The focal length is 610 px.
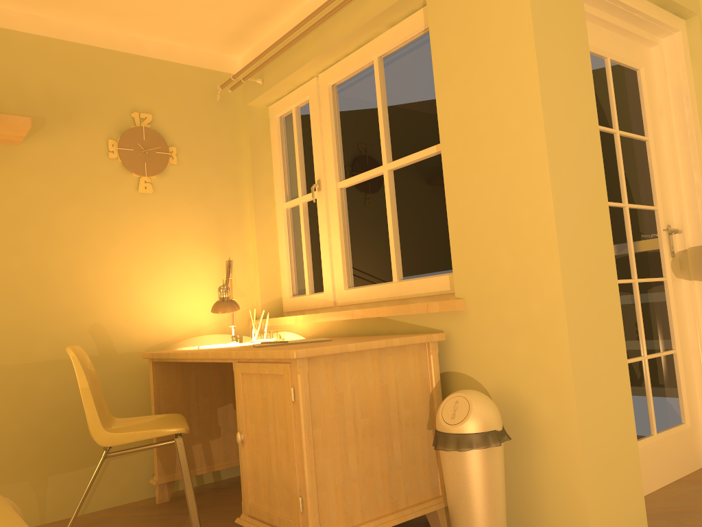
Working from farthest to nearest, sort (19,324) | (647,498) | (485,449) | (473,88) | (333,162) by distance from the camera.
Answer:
(333,162) > (19,324) > (647,498) > (473,88) > (485,449)

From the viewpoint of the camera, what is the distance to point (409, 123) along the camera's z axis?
271 cm

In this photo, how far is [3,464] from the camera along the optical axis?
105 inches

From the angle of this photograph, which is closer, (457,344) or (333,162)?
(457,344)

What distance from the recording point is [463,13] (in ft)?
7.40

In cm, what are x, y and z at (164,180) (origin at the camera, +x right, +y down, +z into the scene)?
(-100, -44, 327)

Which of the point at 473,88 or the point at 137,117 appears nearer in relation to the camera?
the point at 473,88

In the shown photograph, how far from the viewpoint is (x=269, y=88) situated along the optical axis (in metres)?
3.37

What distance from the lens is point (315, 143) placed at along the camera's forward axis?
3247 mm

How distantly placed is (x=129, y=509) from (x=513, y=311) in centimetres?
203

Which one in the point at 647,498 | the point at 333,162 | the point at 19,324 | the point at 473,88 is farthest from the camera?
the point at 333,162

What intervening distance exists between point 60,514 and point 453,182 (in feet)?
7.53

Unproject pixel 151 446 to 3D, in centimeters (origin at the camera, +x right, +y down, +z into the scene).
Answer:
(-76, 69, 230)

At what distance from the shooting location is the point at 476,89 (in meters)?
2.21

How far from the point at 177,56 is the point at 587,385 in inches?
108

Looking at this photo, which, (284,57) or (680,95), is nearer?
(680,95)

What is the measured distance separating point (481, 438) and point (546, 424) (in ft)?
0.84

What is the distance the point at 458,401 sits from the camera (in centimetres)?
197

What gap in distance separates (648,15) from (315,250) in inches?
76.0

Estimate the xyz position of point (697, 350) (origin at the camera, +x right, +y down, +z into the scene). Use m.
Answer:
(1.60, 0.40, 2.81)

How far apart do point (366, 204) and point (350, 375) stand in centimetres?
112

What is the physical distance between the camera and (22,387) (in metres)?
2.74

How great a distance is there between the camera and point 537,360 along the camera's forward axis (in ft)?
6.61
